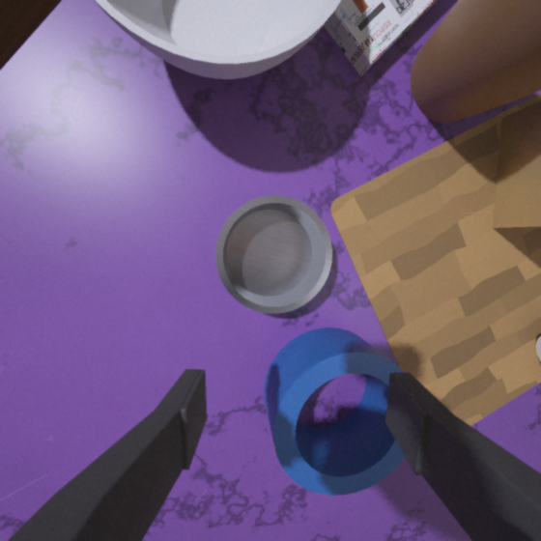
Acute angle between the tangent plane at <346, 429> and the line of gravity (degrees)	0°
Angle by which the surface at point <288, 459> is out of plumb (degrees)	90°
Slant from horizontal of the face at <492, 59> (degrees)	87°
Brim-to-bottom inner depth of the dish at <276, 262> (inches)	1 inch
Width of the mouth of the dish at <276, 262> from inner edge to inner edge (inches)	3 inches
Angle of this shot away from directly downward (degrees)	12°
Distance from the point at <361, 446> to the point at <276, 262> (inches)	6 inches
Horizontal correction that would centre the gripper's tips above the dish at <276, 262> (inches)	2 inches
